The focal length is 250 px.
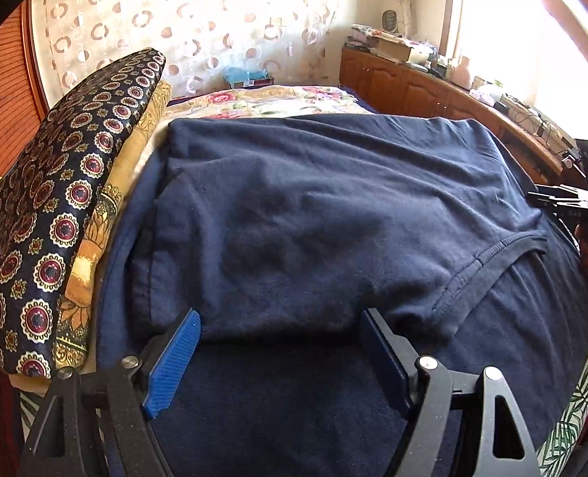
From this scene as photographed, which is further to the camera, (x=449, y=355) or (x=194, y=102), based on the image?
(x=194, y=102)

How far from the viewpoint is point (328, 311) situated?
0.114m

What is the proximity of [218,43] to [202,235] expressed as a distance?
1.884 m

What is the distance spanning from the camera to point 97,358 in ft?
0.273

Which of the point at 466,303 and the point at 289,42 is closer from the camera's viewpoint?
the point at 466,303

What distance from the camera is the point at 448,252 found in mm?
145

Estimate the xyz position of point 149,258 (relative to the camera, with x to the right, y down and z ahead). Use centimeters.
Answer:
(-8.2, 1.1, 12.5)

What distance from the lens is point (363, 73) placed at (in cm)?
155.6

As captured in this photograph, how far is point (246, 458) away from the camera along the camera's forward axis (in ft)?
0.237

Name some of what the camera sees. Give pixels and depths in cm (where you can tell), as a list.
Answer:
- navy shirt [305, 220]: 14.4 cm
- patterned pillow [54, 220]

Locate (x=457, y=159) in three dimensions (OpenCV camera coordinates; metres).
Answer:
(0.190, -0.092, 0.232)

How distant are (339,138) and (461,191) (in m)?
0.129

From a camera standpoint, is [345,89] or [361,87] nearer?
[345,89]

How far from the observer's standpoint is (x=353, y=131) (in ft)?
0.749

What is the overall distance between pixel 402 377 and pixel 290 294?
2.71 inches

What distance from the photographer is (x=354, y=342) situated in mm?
112

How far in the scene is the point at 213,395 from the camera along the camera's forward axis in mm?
92

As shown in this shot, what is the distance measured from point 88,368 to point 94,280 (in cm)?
5.0
